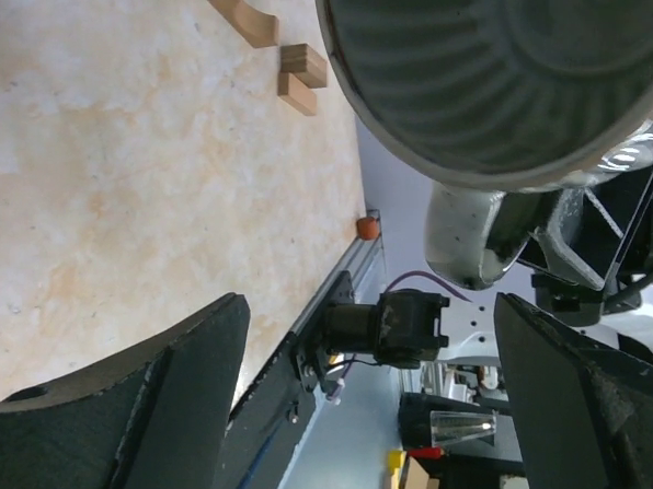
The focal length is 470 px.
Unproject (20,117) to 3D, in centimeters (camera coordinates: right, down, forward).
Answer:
(-14.7, -6.1, 24.1)

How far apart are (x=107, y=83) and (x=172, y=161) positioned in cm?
6.9

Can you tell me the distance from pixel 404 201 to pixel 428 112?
72.2 centimetres

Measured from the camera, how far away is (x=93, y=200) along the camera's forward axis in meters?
0.281

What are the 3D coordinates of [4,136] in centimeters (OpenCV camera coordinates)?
(-15.0, -5.1, 23.4)

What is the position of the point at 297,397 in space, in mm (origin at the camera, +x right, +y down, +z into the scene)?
(-31, 169, 526)

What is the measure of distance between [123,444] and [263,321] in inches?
15.51

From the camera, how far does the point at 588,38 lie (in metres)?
0.111

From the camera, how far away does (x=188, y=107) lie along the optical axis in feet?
1.181

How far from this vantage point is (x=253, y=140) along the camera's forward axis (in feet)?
1.468

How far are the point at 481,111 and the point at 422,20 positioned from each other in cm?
2.9

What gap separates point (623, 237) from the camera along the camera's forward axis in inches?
7.19

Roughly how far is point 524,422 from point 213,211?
1.043ft

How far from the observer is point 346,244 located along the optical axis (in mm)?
702

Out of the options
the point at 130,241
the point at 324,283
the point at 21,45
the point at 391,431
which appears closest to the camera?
the point at 21,45

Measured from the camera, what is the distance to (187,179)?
1.183 feet

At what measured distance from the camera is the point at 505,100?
0.390 ft

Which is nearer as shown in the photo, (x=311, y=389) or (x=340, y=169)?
(x=311, y=389)

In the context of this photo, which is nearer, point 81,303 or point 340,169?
point 81,303

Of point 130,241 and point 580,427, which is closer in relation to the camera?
point 580,427

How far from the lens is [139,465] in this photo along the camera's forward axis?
0.265ft

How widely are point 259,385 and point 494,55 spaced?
39.7 centimetres

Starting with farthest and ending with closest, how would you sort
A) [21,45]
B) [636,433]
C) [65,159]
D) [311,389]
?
[311,389]
[65,159]
[21,45]
[636,433]
